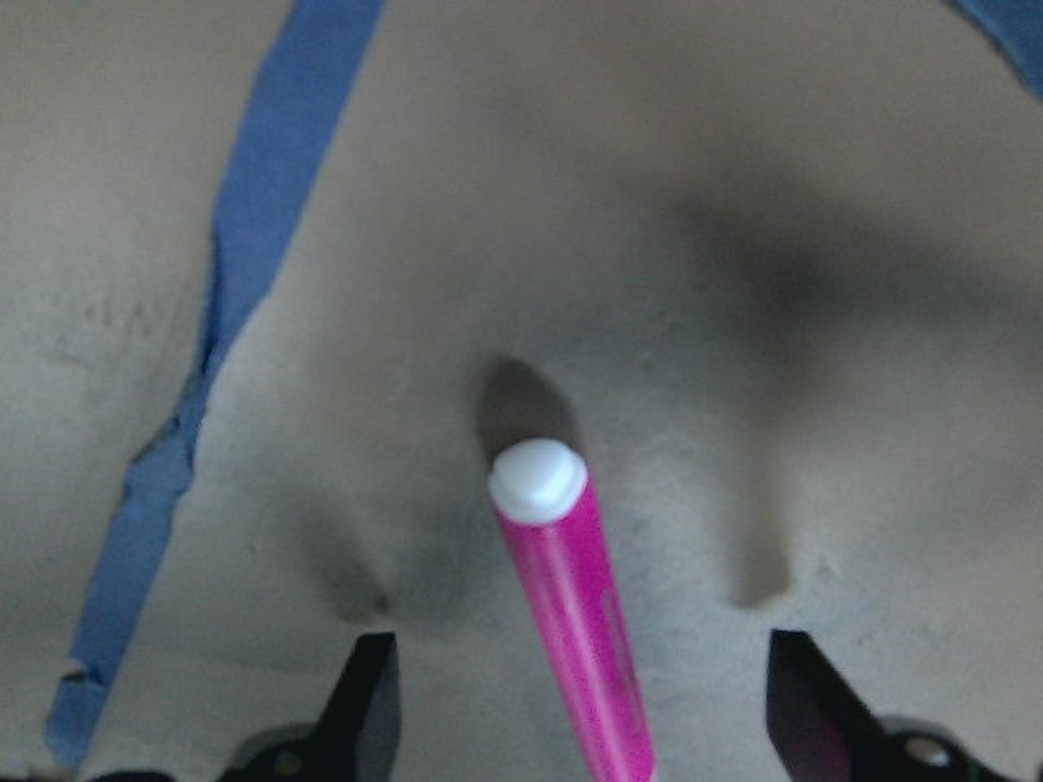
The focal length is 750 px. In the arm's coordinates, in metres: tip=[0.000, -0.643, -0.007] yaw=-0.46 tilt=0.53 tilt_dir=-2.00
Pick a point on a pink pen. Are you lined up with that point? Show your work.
Pink pen: at (576, 634)
Spot straight below the gripper: (581, 669)
Gap right in the picture ≈ -0.003 m
Gap up in the picture ≈ 0.032 m
Picture right, in the arm's axes = (cos(yaw), sin(yaw)) = (cos(-0.46), sin(-0.46)) = (0.896, -0.444)
Picture up, in the arm's axes = (-sin(yaw), cos(yaw)) = (0.444, 0.896)
Move = gap right × picture right + gap up × picture up = -0.003 × (0.896, -0.444) + 0.032 × (0.444, 0.896) = (0.012, 0.030) m
Target = tip + move = (0.000, -0.643) + (0.012, 0.030) = (0.012, -0.613) m
Length of the move = √(0.012² + 0.030²) = 0.032 m
Lined up (within 0.02 m)? 0.032 ≥ 0.02, so no
